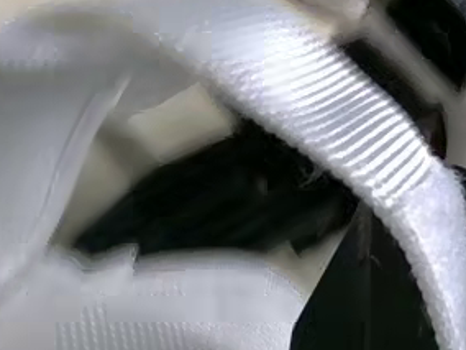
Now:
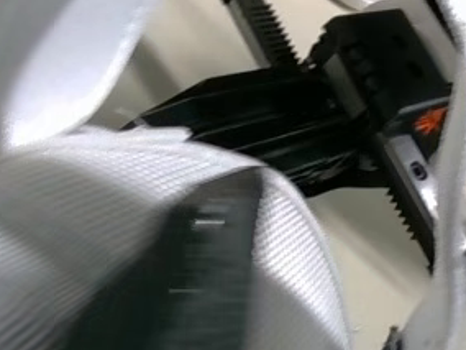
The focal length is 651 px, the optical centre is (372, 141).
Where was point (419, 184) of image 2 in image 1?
hidden
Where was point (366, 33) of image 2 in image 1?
hidden
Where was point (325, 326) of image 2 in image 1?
out of view
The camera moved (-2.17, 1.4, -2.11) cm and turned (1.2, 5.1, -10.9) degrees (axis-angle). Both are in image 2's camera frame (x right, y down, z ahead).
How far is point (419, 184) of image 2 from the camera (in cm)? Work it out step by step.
Match in image 1: hidden, so can't triangulate
Depth ≈ 18.8 cm
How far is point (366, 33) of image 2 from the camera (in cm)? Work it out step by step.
Match in image 1: hidden, so can't triangulate
Depth ≈ 19.4 cm
